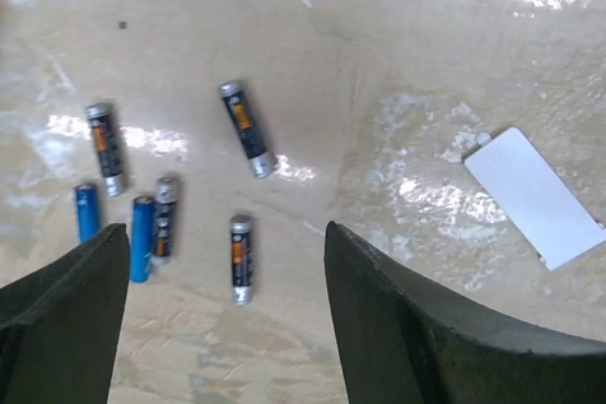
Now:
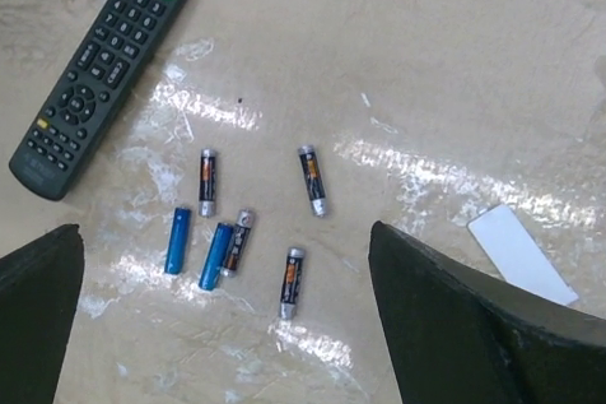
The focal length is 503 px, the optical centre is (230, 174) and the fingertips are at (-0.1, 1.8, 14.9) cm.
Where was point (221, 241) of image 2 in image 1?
[142, 225]
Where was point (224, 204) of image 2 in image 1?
[137, 171]
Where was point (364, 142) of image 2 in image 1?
[311, 61]
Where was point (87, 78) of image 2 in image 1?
out of view
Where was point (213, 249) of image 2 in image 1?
[135, 234]
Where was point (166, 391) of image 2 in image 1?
[124, 384]
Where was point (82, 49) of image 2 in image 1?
out of view
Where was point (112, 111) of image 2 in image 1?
out of view
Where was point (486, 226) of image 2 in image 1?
[489, 160]
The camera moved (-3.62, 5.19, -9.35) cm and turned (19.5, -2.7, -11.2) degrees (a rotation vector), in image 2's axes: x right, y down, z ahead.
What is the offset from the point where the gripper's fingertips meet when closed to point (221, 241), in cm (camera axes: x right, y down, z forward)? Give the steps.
In image 1: (142, 225)
Lens distortion: small
Corrected for the turn = (142, 225) rotated by (-19.5, 2.7, 11.2) degrees = (133, 391)
Shift in y = 391 − 241 = 150 px
Pixels from centre = 391 − 174 = 217 px
Depth = (focal length × move down − pixels from centre × move ahead) ÷ shift = (503 × 5.19 − 217 × (-9.35)) ÷ 150 = (2610.57 − (-2028.95)) ÷ 150 = 4639.52 ÷ 150 = 30.9 cm
Right of the camera = (x − centre x) × depth ÷ focal length = (221 − 230) × 30.9 ÷ 503 = -0.6 cm
Down from the camera = (y − centre y) × depth ÷ focal length = (241 − 174) × 30.9 ÷ 503 = 4.1 cm
From the fingertips = (right, down, depth) − fingertips = (-0.6, 4.1, 30.9) − (-0.1, 1.8, 14.9) = (-0.5, 2.3, 16.0) cm
Would the fingertips close on that exact spot? no
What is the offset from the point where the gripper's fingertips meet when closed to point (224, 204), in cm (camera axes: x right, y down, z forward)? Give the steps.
In image 1: (137, 171)
Lens distortion: small
Corrected for the turn = (137, 171) rotated by (-19.5, 2.7, 11.2) degrees = (142, 330)
Shift in y = 330 − 204 = 126 px
Pixels from centre = 330 − 174 = 156 px
Depth = (focal length × move down − pixels from centre × move ahead) ÷ shift = (503 × 5.19 − 156 × (-9.35)) ÷ 126 = (2610.57 − (-1458.6)) ÷ 126 = 4069.17 ÷ 126 = 32.3 cm
Right of the camera = (x − centre x) × depth ÷ focal length = (224 − 230) × 32.3 ÷ 503 = -0.4 cm
Down from the camera = (y − centre y) × depth ÷ focal length = (204 − 174) × 32.3 ÷ 503 = 1.9 cm
From the fingertips = (right, down, depth) − fingertips = (-0.4, 1.9, 32.3) − (-0.1, 1.8, 14.9) = (-0.3, 0.1, 17.4) cm
Would the fingertips close on that exact spot? no
